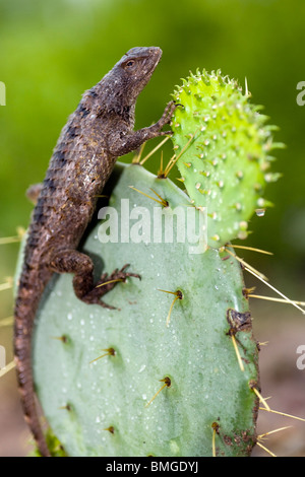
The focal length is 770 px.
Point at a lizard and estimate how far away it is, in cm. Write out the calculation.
Position in the image: (77, 202)
Endpoints: (41, 452), (129, 50)
Span in pixels = √((129 − 41)² + (452 − 50)²) = 412 px
Physical span ≈ 15.5 cm
Depth = focal length × physical span / span in pixels = 770 × 15.5 / 412 = 29.0 cm
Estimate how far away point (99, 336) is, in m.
0.300
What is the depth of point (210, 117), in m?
0.243
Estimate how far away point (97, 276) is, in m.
0.300
